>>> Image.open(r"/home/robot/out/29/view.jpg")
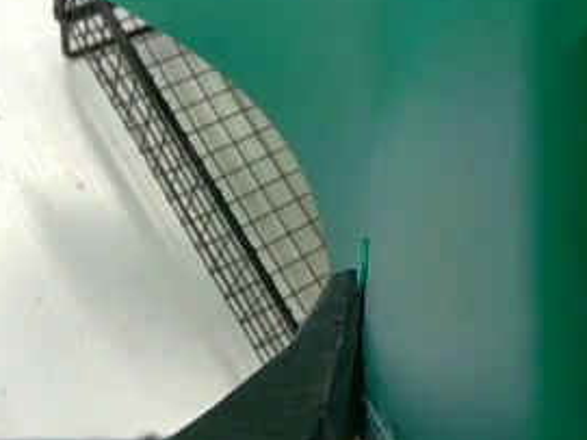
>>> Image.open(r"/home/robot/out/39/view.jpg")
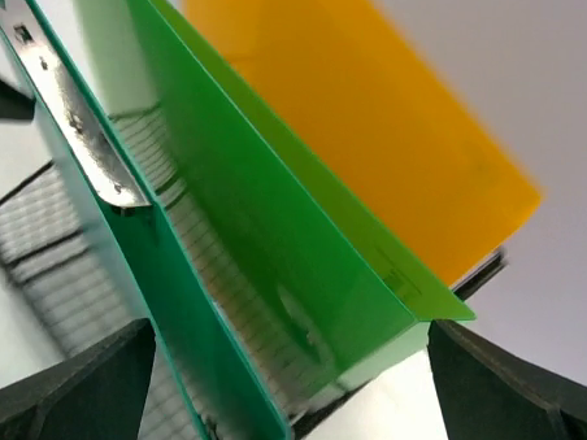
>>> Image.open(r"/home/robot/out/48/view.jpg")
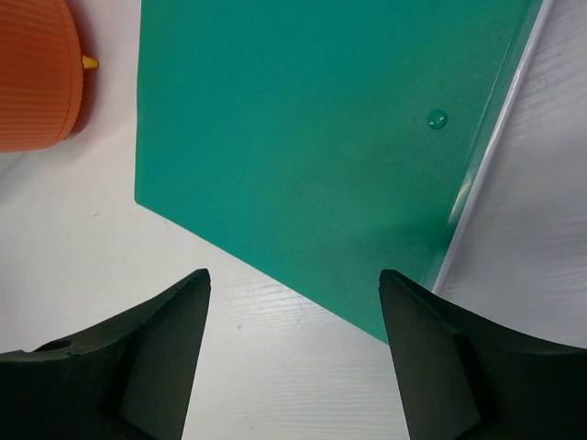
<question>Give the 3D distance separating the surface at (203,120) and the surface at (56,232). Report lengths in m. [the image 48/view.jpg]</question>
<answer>~0.253 m</answer>
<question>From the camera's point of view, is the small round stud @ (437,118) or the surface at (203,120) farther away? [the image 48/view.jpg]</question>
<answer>the surface at (203,120)</answer>
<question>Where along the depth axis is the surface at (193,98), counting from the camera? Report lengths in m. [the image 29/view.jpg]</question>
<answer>~0.452 m</answer>
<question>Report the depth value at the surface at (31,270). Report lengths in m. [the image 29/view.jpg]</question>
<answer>~0.412 m</answer>
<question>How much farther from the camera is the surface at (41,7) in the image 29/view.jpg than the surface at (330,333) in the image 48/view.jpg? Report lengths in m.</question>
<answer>0.226 m</answer>
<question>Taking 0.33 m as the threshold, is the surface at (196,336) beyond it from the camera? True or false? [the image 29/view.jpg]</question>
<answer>true</answer>
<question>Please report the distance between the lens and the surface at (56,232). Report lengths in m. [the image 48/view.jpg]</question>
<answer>~0.379 m</answer>
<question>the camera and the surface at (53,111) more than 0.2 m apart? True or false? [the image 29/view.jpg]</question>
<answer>true</answer>
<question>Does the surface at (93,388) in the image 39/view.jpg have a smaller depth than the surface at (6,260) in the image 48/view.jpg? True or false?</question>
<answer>true</answer>
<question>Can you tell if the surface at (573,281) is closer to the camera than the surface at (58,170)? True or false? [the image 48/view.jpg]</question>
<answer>true</answer>
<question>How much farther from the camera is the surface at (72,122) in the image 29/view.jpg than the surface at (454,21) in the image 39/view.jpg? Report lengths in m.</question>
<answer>0.063 m</answer>
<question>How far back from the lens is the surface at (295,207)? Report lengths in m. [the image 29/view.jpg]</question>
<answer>~0.444 m</answer>
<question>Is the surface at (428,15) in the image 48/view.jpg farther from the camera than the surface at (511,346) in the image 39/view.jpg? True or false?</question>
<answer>false</answer>
